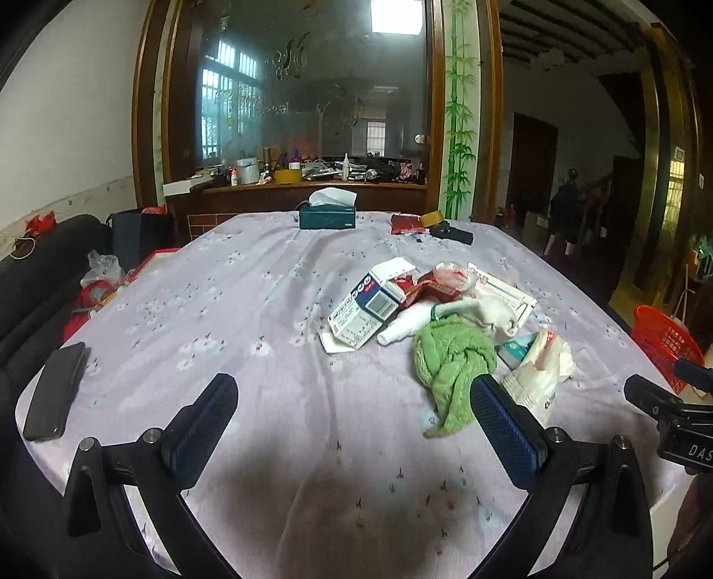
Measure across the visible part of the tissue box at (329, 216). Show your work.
Real size: about 14.6 cm
Edges: (299, 216), (355, 216)
Size in the image = 355 - 299 = 56 px
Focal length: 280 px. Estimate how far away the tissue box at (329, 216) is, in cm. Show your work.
Distance from the camera = focal length * real size / size in the image = 280 * 14.6 / 56 = 73.0 cm
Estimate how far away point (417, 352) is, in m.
0.237
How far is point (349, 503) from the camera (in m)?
0.142
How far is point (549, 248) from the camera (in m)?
2.814
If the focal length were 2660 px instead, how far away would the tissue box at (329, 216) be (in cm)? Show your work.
Distance from the camera = focal length * real size / size in the image = 2660 * 14.6 / 56 = 693.5 cm
